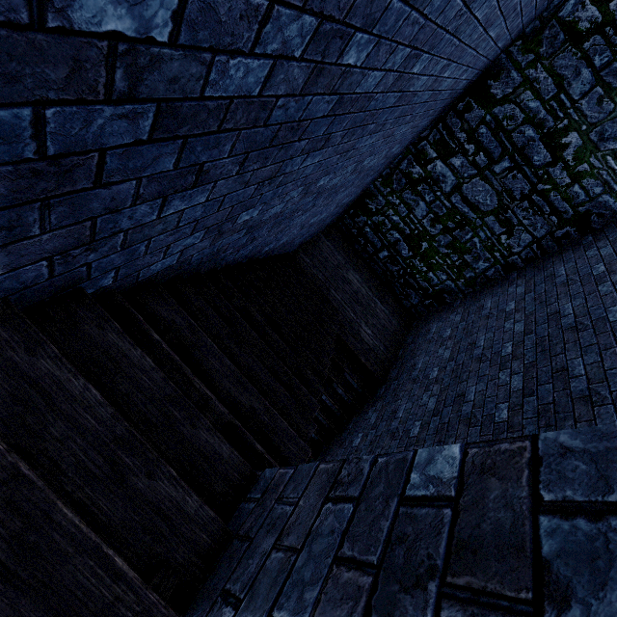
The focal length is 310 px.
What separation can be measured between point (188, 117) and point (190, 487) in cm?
177

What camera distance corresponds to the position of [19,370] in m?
1.30

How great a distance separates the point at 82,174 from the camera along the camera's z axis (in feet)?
3.65

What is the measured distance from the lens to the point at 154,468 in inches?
55.9

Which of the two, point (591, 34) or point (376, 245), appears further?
point (376, 245)

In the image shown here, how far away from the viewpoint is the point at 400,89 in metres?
3.06

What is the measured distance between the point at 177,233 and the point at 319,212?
412cm

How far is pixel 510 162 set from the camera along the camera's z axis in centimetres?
664

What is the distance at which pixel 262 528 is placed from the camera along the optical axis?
4.41ft

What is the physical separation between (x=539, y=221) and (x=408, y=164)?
3.23m

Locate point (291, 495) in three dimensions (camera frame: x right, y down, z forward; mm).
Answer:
(-77, 846, 1399)

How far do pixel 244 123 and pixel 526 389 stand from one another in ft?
15.9

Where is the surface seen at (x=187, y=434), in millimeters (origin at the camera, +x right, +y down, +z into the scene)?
(-676, 703, 1725)

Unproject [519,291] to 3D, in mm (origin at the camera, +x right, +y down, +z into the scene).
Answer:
(4558, -365, 6676)

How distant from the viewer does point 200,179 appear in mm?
1727

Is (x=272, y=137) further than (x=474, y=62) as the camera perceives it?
No

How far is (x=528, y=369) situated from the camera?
463cm

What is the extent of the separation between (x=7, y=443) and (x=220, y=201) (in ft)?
5.55

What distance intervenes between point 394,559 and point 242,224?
108 inches

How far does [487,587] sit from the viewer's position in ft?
1.98

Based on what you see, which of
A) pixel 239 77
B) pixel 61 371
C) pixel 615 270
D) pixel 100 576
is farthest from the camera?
pixel 615 270

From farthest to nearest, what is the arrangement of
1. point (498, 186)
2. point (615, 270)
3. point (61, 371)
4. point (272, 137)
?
1. point (498, 186)
2. point (615, 270)
3. point (272, 137)
4. point (61, 371)

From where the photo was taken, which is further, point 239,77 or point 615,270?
point 615,270
